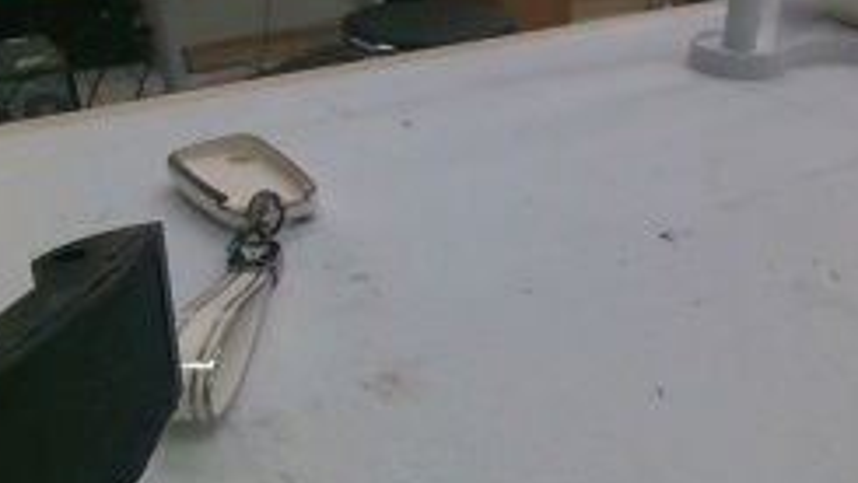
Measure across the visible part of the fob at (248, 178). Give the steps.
Real span ≈ 5.4 cm
Endpoints: (174, 184), (306, 175)
Apparent span = sqrt((306 - 174)^2 + (184 - 175)^2) = 132 px
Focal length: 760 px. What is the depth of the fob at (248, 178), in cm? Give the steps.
Distance from the camera = focal length * real span / apparent span = 760 * 5.4 / 132 = 31.1 cm
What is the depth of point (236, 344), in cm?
22.5
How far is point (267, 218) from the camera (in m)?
0.278
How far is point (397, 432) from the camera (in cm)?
19.6
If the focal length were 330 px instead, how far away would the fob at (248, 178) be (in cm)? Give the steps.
Distance from the camera = focal length * real span / apparent span = 330 * 5.4 / 132 = 13.5 cm
